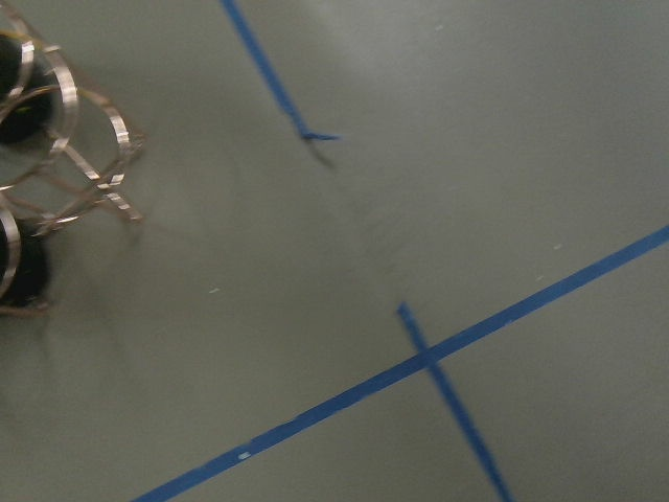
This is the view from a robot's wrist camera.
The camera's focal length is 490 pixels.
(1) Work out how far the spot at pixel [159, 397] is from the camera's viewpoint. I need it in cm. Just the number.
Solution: 31.8
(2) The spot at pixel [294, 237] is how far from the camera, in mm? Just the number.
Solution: 331
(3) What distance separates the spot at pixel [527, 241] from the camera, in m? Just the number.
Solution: 0.338
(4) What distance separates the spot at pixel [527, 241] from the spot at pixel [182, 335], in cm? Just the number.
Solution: 24.4
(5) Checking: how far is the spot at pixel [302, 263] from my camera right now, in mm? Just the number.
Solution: 328
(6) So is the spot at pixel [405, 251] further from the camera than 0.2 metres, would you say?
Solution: yes
